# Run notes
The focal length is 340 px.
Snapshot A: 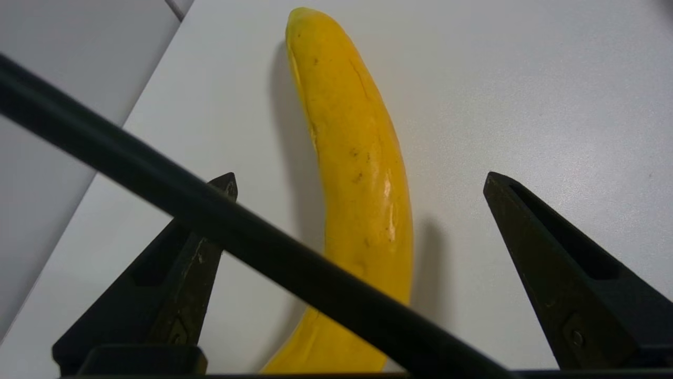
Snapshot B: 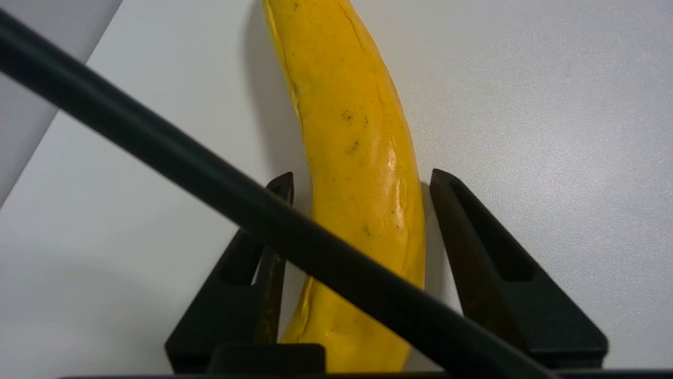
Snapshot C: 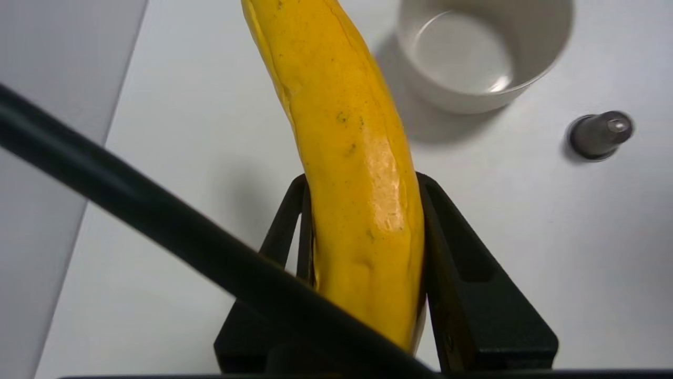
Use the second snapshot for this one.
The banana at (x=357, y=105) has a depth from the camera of 11 cm.
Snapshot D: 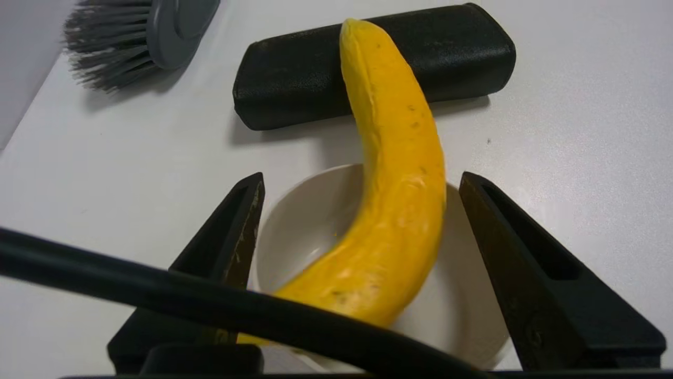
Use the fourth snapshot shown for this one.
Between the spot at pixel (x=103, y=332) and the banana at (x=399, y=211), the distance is 23 cm.
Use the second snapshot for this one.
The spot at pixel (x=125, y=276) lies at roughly 14 cm from the camera.
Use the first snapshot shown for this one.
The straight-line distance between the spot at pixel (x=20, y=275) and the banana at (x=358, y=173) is 18 cm.
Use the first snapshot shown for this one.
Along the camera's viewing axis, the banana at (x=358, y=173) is 13 cm out.
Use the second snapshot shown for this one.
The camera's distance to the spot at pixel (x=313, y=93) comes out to 12 cm.
